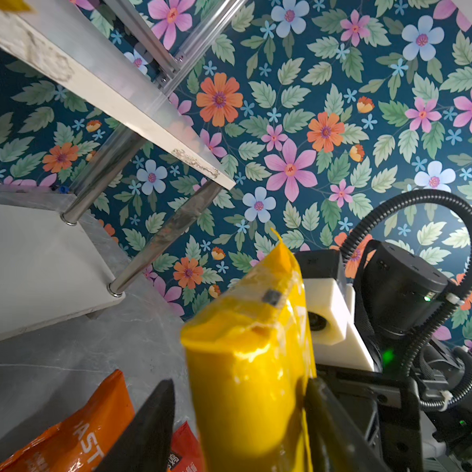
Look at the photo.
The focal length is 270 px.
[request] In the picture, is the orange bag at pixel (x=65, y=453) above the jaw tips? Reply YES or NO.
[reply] NO.
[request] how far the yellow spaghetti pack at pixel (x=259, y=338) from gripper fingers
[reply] About 0.042 meters.
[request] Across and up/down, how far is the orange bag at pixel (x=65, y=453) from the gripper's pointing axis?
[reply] 0.189 meters to the left, then 0.225 meters down.
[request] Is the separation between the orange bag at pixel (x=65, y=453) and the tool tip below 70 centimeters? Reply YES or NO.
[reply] YES
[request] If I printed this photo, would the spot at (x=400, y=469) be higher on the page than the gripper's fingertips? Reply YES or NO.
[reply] NO.
